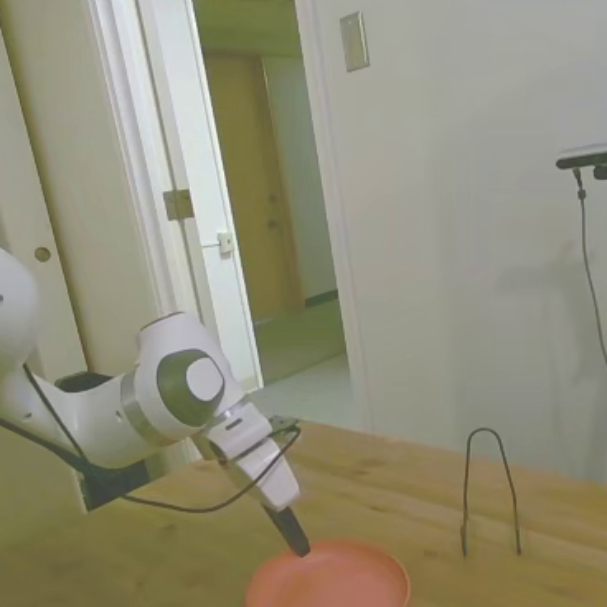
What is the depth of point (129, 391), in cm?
67.3
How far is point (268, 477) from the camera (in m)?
0.734
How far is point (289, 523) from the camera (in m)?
0.829
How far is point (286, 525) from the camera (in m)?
0.827
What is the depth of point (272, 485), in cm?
73.5
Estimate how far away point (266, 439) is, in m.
0.753
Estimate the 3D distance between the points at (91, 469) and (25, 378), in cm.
12.7
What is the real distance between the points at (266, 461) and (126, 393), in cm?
17.1
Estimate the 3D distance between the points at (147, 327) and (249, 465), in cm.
20.1
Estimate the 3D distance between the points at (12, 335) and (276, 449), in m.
0.318
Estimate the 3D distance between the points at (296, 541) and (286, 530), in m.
0.023
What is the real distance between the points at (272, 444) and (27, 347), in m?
0.296
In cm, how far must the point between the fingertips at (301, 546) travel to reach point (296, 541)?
1.8
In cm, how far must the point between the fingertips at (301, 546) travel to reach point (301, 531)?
2.5
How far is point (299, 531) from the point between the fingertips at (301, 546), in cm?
2.6
